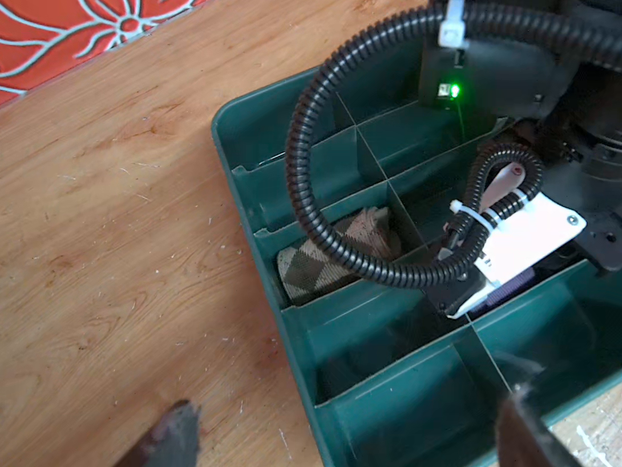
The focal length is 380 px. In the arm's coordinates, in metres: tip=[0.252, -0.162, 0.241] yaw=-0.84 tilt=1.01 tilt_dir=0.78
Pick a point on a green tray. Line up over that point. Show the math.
Green tray: pixel (406, 377)
Where the gripper would land: (358, 439)
Error right in the image ≈ 0.038 m
Error up in the image ≈ 0.039 m
Image right, in the arm's axes = (cos(yaw), sin(yaw)) = (cos(-0.84), sin(-0.84)) = (0.667, -0.745)
Image up, in the arm's axes = (-sin(yaw), cos(yaw)) = (0.745, 0.667)
Move = error right × image right + error up × image up = 0.038 × (0.667, -0.745) + 0.039 × (0.745, 0.667) = (0.054, -0.002) m
Goal = tip + move = (0.252, -0.162) + (0.054, -0.002) = (0.306, -0.164) m
Distance to move = √(0.054² + (-0.002)²) = 0.054 m
Already lined up (within 0.02 m)? 0.054 ≥ 0.02, so no
